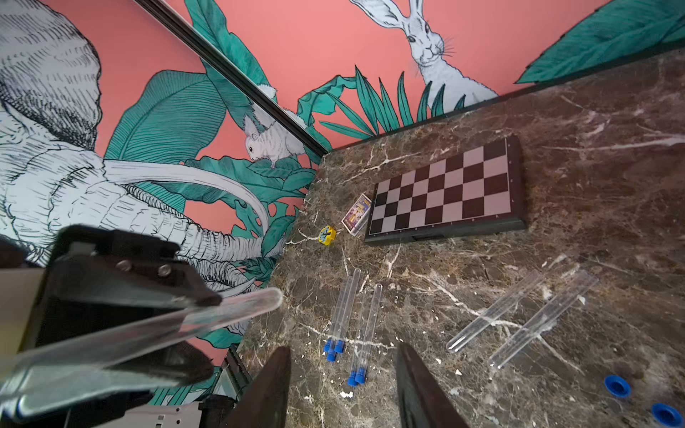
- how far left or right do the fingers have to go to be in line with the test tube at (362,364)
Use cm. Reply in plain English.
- Roughly 3.9 centimeters to the right.
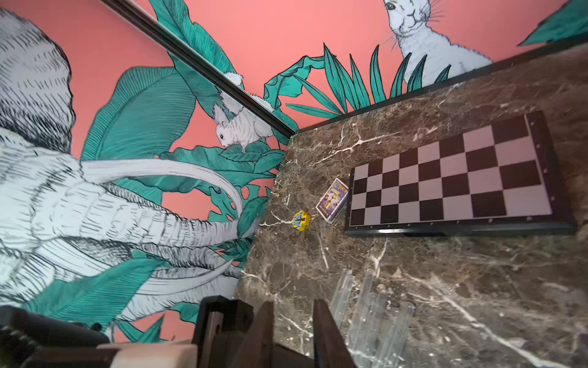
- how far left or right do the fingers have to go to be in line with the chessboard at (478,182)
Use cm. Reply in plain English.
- Roughly 25.3 centimeters to the right.
